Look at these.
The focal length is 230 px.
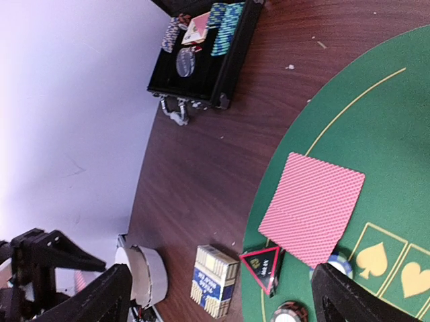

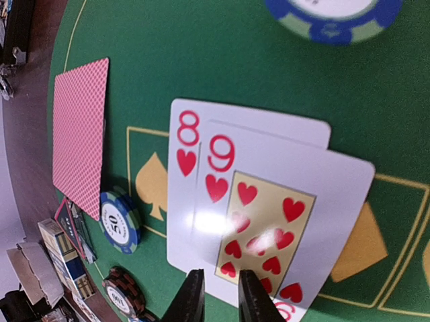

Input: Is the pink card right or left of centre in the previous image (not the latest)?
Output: Right
